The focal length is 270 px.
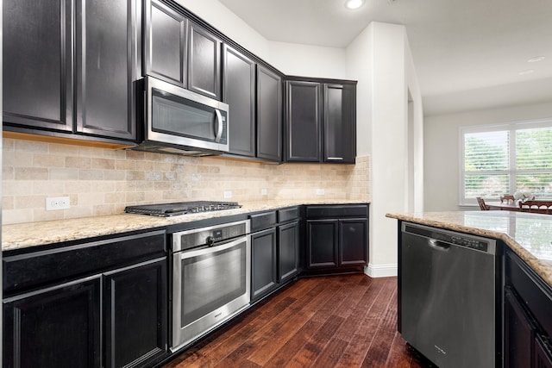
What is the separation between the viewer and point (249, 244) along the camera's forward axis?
7.73ft

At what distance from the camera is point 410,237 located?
5.93 feet

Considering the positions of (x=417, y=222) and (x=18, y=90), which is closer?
(x=18, y=90)

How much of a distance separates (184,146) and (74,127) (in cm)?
71

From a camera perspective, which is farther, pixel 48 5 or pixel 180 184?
pixel 180 184

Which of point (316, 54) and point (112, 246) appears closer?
point (112, 246)

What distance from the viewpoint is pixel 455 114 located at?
6.87m

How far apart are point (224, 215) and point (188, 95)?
97 centimetres

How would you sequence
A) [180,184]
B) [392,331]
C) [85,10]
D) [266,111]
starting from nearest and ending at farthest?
[85,10], [392,331], [180,184], [266,111]

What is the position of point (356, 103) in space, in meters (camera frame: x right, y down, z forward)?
(1.07, -1.06, 3.62)

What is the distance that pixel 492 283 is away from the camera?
1.31m

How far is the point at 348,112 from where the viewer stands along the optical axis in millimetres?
3627

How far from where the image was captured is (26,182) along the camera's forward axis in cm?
160

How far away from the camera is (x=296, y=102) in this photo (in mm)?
3480

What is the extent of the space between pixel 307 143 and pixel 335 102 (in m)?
0.66

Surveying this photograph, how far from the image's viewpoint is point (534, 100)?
5.83 m

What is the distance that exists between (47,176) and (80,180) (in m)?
0.19

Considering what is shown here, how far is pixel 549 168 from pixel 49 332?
843cm

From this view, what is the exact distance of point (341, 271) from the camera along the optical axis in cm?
345

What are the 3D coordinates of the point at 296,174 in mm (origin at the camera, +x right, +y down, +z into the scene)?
(286, -134, 3852)

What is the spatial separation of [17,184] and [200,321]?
4.53 feet

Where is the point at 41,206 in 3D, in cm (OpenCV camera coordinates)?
(-142, 14, 165)

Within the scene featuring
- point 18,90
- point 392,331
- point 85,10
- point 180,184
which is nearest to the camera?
point 18,90
